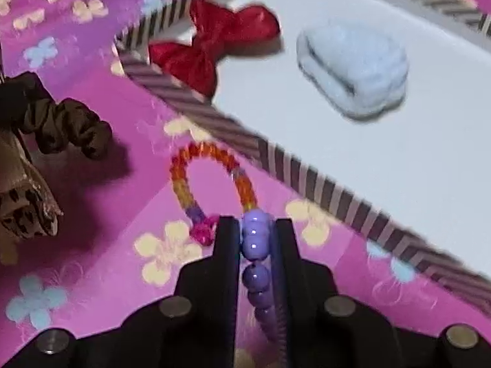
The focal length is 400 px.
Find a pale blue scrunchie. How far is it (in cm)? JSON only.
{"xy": [354, 63], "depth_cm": 25.5}
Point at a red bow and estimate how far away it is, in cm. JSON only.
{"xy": [220, 28], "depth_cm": 30.9}
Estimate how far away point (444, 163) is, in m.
0.242
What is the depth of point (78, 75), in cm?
31.9
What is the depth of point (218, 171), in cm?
25.1
